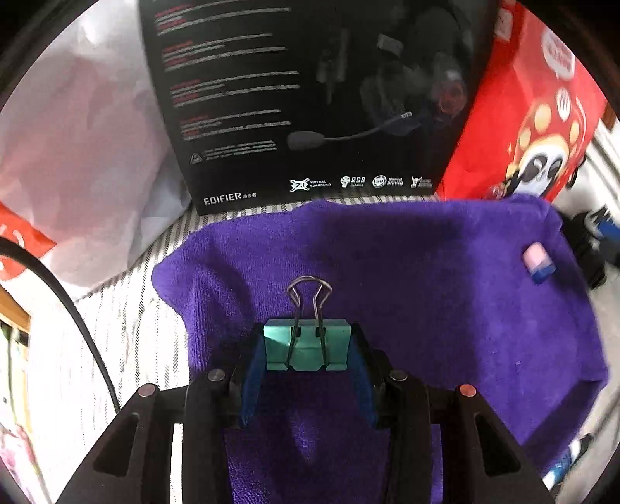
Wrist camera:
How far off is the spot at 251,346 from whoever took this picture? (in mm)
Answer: About 89 mm.
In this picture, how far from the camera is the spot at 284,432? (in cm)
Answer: About 9.4 cm.
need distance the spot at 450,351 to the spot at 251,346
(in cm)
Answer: About 11.2 cm.
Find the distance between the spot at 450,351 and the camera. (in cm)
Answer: About 11.5 cm.
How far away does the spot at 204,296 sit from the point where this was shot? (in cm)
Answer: About 9.7 cm.
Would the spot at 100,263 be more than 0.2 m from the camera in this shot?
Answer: Nope.
